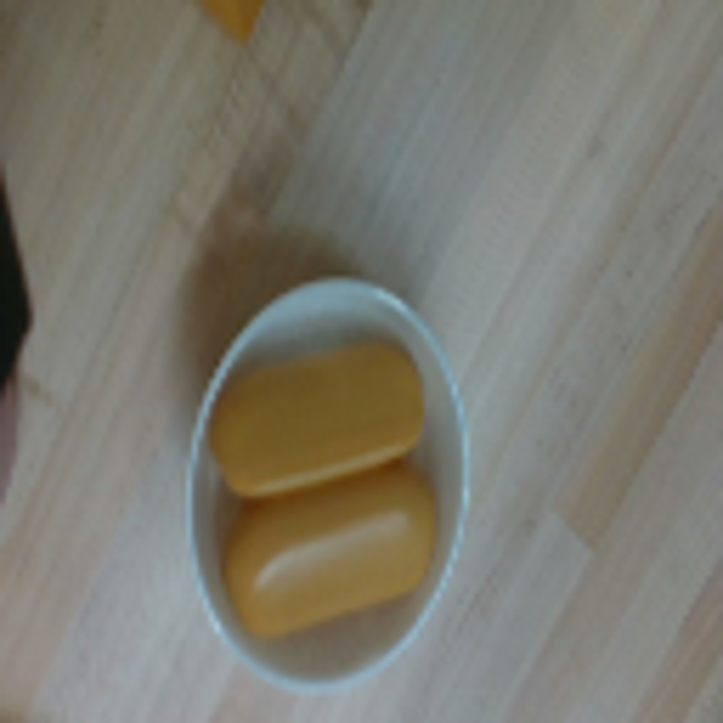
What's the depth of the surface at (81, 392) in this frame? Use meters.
0.278 meters
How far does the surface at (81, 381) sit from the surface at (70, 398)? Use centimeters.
0.7 centimeters
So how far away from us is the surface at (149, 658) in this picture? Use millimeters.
297 millimeters
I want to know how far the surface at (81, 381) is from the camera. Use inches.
10.9 inches
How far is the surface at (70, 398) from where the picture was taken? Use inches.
10.9 inches
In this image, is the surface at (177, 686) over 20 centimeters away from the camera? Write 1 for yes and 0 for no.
1
